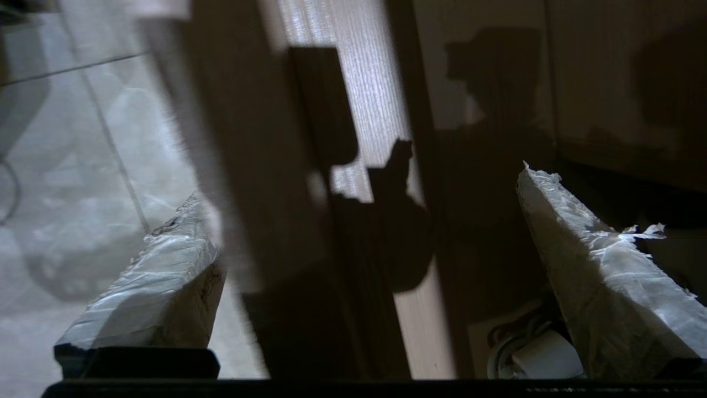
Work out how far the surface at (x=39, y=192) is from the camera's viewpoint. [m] About 0.485 m.
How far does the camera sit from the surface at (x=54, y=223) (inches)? About 19.5 in.
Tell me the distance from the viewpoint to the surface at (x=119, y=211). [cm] About 49.4 cm.
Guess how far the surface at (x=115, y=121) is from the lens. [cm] About 46.7 cm.
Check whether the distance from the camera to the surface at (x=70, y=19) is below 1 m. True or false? True.
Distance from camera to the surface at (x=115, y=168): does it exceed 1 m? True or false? False.
